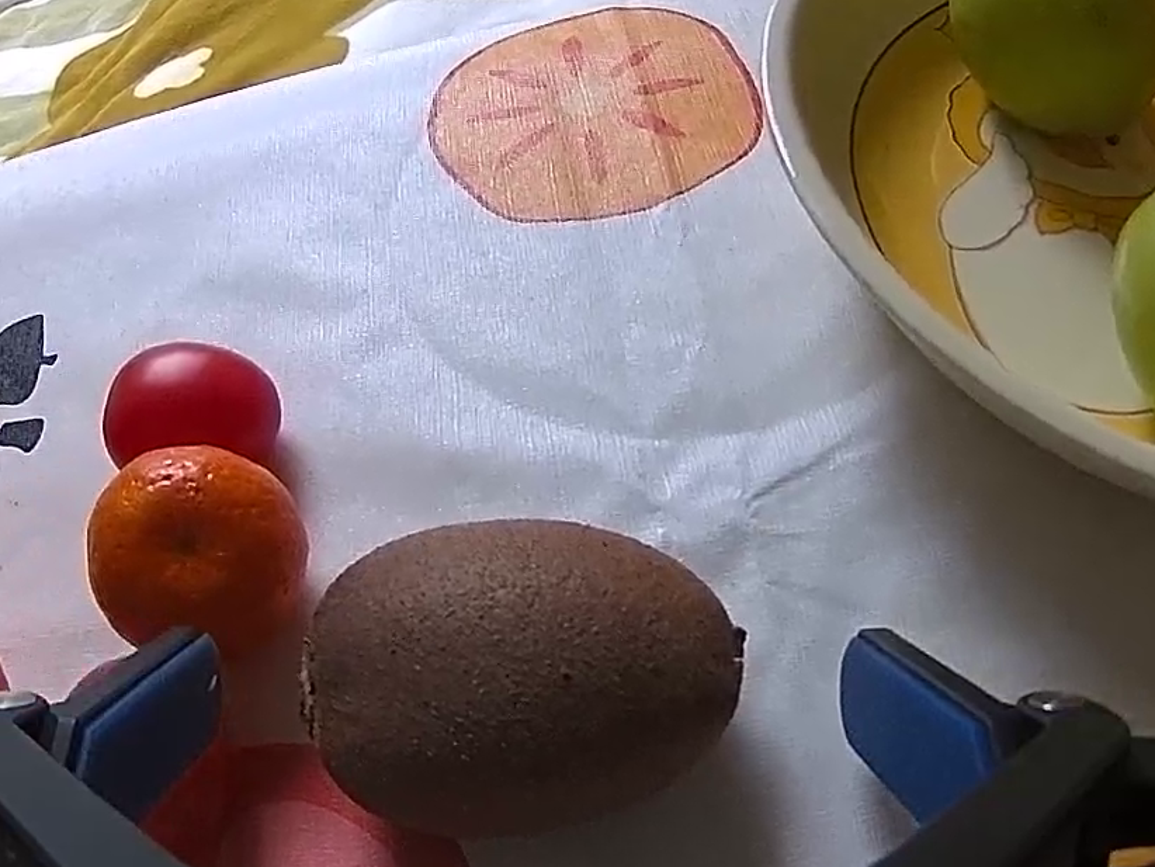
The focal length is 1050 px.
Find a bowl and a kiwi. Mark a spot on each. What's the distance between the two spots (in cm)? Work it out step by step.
Bowl: at (981, 235), depth ≈ 20.3 cm
Kiwi: at (520, 672), depth ≈ 14.1 cm
Offset in the image plane ≈ 12.0 cm
Depth offset = 20.3 - 14.1 = 6.2 cm
Distance = sqrt(offset in the image plane^2 + depth offset^2) = sqrt(12.0^2 + 6.2^2) = 13.5 cm
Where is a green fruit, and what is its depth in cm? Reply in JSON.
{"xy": [1058, 13], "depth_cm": 18.8}
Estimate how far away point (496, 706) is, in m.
0.140
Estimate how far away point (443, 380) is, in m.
0.214
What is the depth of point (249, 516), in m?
0.171
